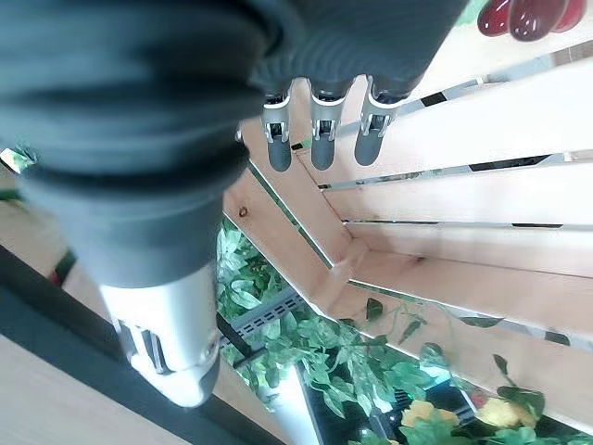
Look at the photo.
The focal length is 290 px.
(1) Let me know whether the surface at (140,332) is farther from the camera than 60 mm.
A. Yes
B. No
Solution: A
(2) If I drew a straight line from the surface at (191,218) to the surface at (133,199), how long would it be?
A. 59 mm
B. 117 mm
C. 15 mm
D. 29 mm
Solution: C
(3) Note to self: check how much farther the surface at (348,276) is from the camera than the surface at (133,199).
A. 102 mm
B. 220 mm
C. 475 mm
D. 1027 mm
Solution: C
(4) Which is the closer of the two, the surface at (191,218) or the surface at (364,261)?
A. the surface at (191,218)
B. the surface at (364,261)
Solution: A
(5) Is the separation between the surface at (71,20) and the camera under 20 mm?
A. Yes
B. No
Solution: B
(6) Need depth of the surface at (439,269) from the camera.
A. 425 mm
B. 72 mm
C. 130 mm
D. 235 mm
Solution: A
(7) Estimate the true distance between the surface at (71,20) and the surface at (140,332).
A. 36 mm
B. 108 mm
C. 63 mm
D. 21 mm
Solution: B
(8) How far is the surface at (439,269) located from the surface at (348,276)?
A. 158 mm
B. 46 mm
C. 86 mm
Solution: A
